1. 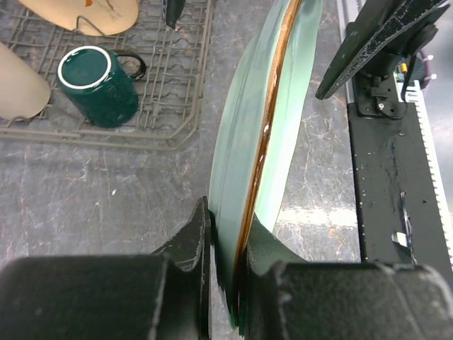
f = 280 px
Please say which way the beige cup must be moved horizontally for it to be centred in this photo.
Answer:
Right.
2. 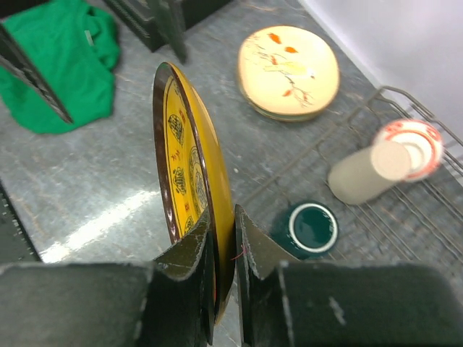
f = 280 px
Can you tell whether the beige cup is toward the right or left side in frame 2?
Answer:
Right.
